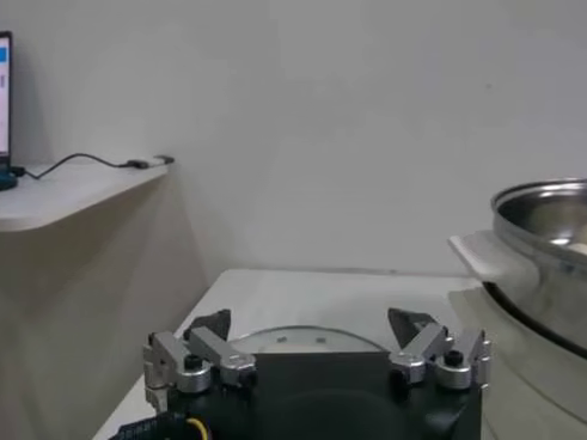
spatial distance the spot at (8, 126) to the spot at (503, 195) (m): 0.837
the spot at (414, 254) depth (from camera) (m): 0.724
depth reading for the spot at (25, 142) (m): 0.820
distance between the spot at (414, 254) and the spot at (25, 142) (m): 0.824
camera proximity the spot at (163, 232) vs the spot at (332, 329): spot at (332, 329)
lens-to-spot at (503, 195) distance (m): 0.414
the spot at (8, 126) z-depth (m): 0.734
